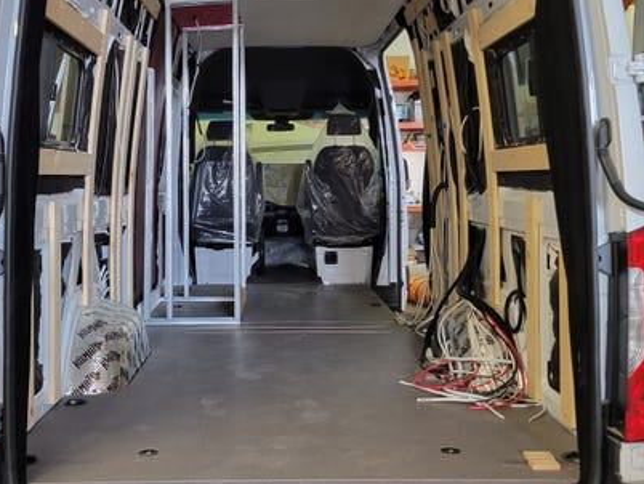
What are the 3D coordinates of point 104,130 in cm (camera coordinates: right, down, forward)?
(-103, -53, 286)

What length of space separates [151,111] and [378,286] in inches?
88.7

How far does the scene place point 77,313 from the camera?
100 inches

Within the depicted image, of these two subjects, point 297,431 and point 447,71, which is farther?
point 447,71

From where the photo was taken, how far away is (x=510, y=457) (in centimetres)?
198

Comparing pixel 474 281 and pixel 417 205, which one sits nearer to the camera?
pixel 474 281

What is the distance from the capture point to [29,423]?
6.93 feet

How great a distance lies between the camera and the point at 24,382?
162cm

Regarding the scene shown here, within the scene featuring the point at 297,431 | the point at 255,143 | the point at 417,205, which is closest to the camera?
the point at 297,431

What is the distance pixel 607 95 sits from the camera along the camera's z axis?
157 centimetres

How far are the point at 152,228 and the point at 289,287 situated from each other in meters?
1.48

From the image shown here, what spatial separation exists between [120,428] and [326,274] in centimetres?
334

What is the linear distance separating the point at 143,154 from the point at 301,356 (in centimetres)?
163

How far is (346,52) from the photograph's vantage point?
4.87 meters

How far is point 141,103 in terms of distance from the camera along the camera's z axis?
331cm

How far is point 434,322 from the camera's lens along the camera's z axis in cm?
314

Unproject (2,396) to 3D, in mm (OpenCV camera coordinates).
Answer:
(-792, 380, 1529)

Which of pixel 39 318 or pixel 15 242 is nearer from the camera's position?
pixel 15 242

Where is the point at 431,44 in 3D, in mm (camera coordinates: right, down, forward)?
(633, -1152, 3567)

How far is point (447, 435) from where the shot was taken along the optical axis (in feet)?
7.10

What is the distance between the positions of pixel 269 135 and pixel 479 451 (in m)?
5.09

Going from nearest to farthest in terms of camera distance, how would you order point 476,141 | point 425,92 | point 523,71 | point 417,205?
point 523,71, point 476,141, point 425,92, point 417,205

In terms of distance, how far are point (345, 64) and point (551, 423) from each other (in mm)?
3487
